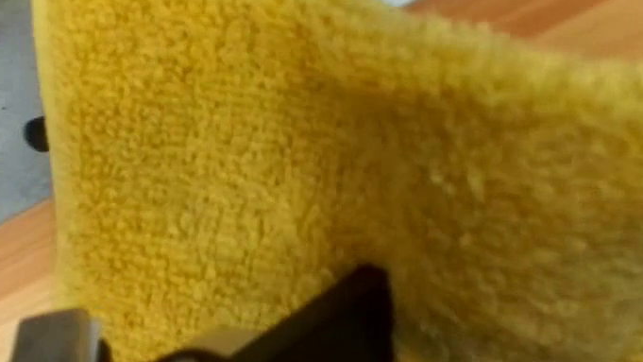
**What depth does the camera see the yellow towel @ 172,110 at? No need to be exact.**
Approx. 142 mm

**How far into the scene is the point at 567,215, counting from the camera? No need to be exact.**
Approx. 112 mm

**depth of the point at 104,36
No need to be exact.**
Approx. 142 mm

